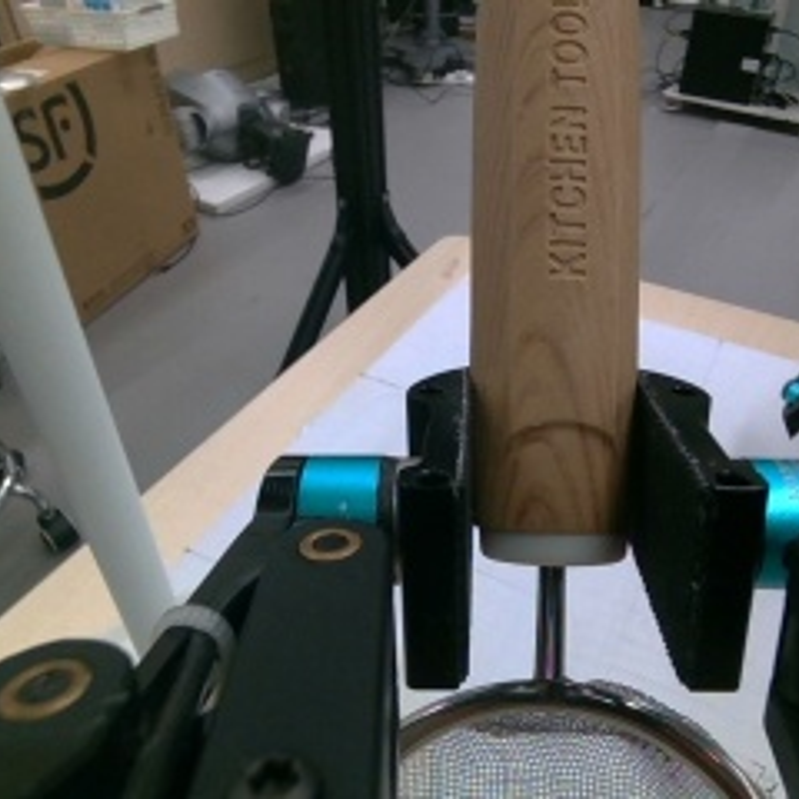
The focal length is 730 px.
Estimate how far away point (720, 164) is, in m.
2.761
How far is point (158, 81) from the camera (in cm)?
185.1
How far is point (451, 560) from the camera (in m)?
0.079
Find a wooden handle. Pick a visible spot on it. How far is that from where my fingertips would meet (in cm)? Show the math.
Where the fingertips would meet: pixel (544, 447), depth ≈ 11.4 cm
Wooden handle: pixel (557, 44), depth ≈ 9.3 cm
Ahead = object depth − fingertip depth = 9.3 − 11.4 = -2.1 cm
Right of the fingertips ≈ 0.0 cm
Down from the fingertips ≈ -5.3 cm
Distance = √(ahead² + right² + down²) = √((-2.1)² + 0.0² + (-5.3)²) = 5.7 cm
